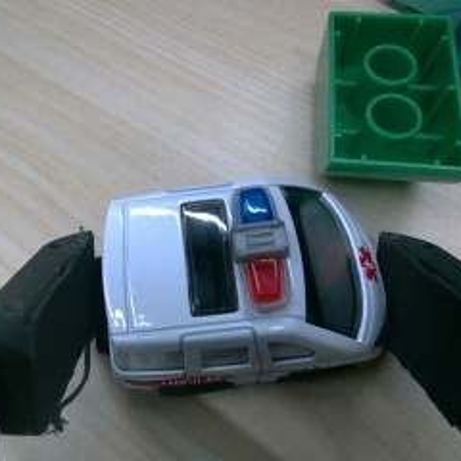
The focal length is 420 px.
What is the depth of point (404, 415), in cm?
9.6
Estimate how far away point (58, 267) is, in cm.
7.5
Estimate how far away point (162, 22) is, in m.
0.149
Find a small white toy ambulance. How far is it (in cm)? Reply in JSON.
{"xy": [266, 264], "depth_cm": 7.1}
